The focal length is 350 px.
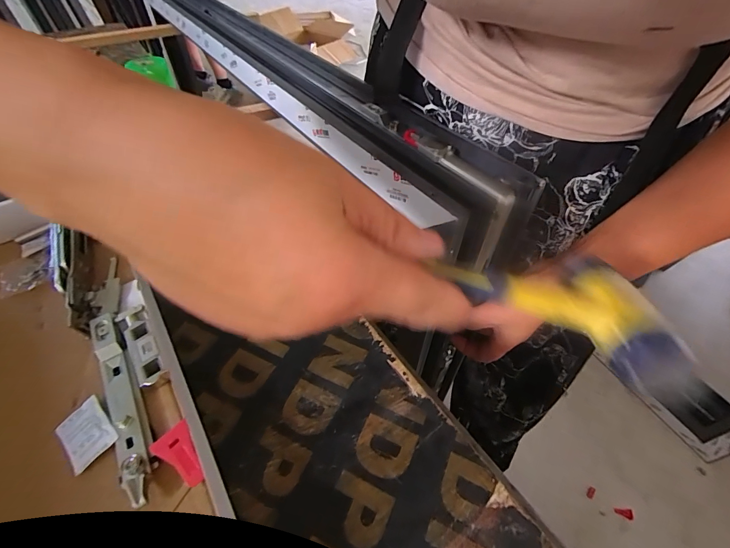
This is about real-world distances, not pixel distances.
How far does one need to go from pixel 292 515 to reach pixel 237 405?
0.239 ft

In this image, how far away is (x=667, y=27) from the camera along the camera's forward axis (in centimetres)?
16.3

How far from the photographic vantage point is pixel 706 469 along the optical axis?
0.916 meters

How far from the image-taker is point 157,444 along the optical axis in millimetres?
194

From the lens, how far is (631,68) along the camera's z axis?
0.729ft

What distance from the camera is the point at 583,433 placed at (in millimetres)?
991

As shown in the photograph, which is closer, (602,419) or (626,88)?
(626,88)

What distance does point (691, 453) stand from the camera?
945mm

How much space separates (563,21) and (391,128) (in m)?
0.179

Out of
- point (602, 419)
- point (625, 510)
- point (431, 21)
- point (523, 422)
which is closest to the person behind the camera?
point (431, 21)

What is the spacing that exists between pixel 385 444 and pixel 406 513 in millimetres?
35

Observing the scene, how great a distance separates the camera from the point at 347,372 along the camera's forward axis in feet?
0.781

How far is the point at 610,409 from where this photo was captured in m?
1.029

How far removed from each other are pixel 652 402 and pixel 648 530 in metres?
0.342

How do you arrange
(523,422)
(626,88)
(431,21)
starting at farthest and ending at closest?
(523,422) > (431,21) > (626,88)

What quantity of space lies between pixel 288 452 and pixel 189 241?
15.5 cm

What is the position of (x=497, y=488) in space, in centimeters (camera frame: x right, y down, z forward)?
(7.4, 12.0, 19.3)

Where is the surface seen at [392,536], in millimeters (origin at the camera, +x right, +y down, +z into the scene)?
(14, 136, 178)

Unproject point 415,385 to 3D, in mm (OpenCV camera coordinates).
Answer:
(34, 75, 232)

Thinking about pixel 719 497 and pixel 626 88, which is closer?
pixel 626 88

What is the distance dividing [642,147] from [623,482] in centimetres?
102.0

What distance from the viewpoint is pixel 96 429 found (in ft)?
0.668

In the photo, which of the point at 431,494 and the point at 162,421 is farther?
the point at 162,421
